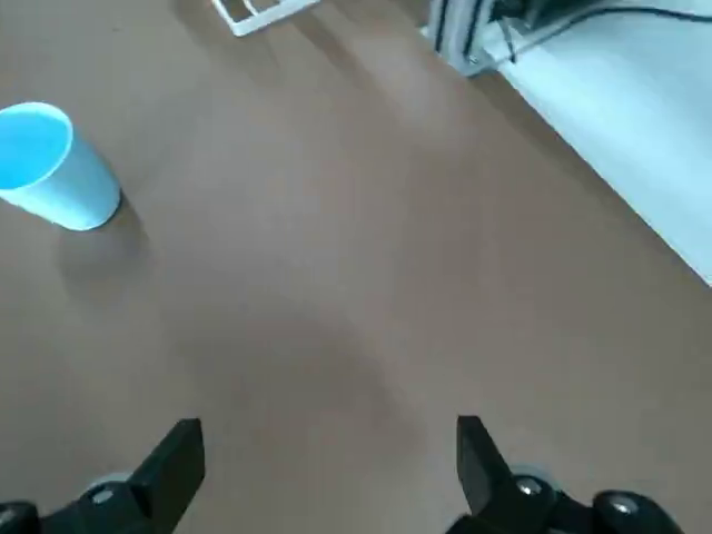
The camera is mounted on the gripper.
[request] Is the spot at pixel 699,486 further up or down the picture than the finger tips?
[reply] Down
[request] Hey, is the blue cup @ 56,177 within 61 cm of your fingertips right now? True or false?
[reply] True
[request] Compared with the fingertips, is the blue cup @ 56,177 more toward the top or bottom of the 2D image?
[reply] Top
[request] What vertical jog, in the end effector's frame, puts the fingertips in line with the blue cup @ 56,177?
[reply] Up 10.2 cm
